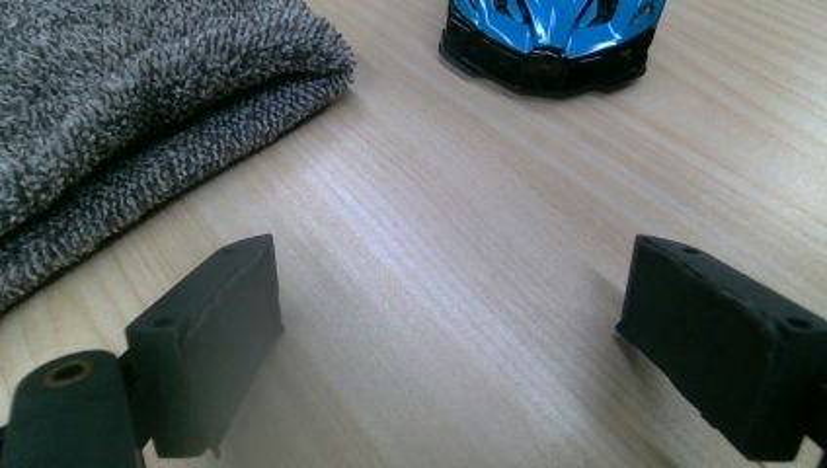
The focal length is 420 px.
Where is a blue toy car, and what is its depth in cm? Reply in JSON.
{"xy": [552, 47], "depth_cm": 12.7}
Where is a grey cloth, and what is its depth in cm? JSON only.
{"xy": [153, 86], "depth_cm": 10.2}
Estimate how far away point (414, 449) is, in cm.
9.1
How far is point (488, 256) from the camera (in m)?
0.112
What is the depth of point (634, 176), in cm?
12.4
